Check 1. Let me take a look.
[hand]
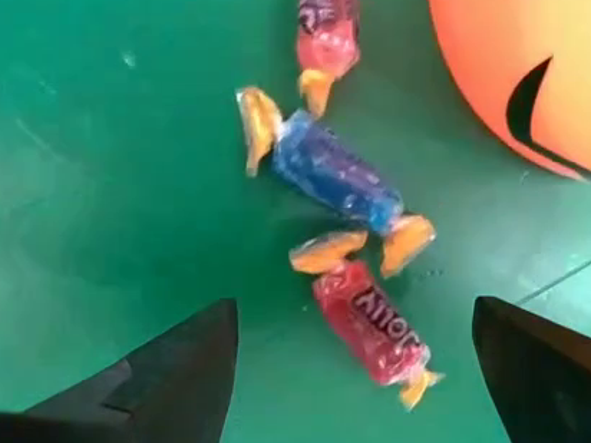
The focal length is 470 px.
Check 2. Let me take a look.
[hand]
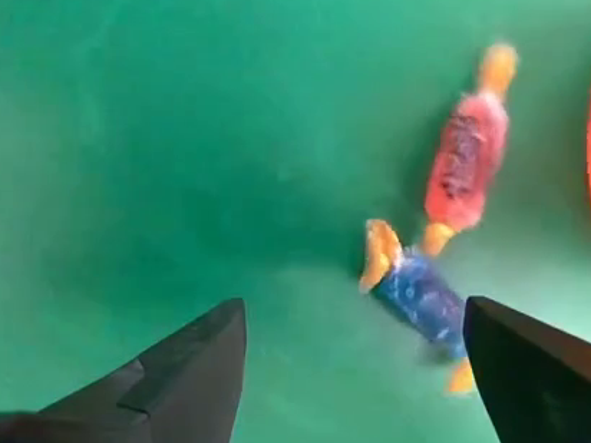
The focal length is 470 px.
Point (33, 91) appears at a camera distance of 4.3 inches.
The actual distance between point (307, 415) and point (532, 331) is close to 2.9 inches.
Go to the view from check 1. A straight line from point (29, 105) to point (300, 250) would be 2.8 inches long.
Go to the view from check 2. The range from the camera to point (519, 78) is 5.1 inches.
